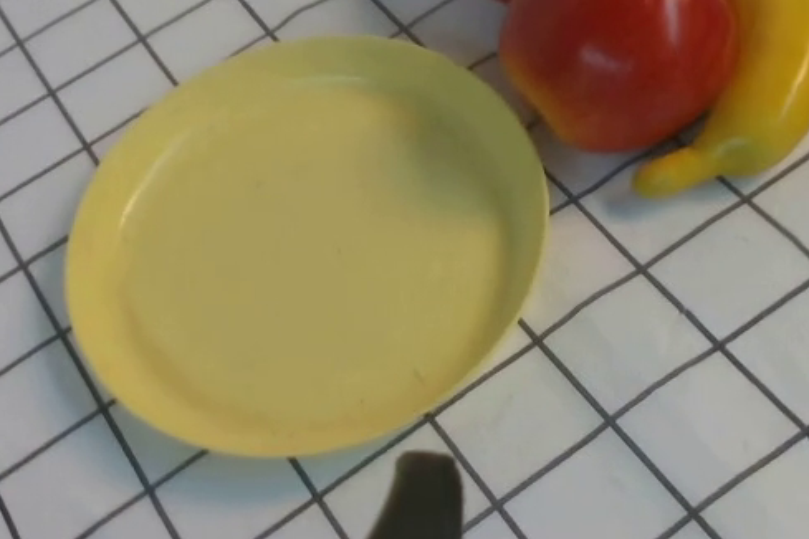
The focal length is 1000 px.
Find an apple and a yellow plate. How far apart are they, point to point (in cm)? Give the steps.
Apple: pixel (621, 27), depth ≈ 32.9 cm
Yellow plate: pixel (305, 250), depth ≈ 39.6 cm
Difference in the image plane ≈ 12.9 cm
Depth difference = 39.6 - 32.9 = 6.7 cm
Distance = √(difference in the image plane² + depth difference²) = √(12.9² + 6.7²) = 14.5 cm
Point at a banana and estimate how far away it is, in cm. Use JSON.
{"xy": [771, 101], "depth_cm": 35.1}
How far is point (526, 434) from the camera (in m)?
0.344
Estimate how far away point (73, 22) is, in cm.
48.8
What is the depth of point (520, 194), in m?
0.379
